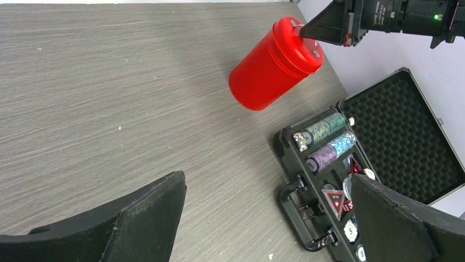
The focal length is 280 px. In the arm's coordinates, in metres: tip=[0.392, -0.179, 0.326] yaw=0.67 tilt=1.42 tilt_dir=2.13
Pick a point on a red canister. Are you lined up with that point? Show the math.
Red canister: pixel (284, 58)
Going straight down, the gripper lands at: (132, 250)
Error right in the picture: about 0.137 m
Error up in the picture: about 0.293 m
Picture right, in the arm's axes = (cos(yaw), sin(yaw)) = (cos(0.67), sin(0.67)) = (0.784, 0.621)
Picture up, in the arm's axes = (-sin(yaw), cos(yaw)) = (-0.621, 0.784)
Move = error right * picture right + error up * picture up = 0.137 * (0.784, 0.621) + 0.293 * (-0.621, 0.784) = (-0.075, 0.315) m
New position = tip + move = (0.392, -0.179) + (-0.075, 0.315) = (0.317, 0.136) m
Length of the move = sqrt((-0.075)^2 + 0.315^2) = 0.324 m
Lined up (within 0.02 m)? 0.324 >= 0.02, so no
